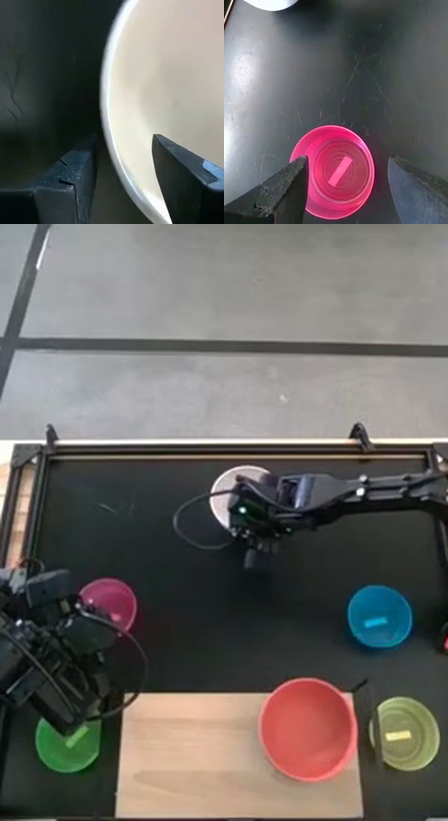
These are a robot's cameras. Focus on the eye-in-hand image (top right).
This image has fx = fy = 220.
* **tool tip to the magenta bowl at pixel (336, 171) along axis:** 19 centimetres.
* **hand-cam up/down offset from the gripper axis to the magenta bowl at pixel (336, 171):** 12 centimetres down.
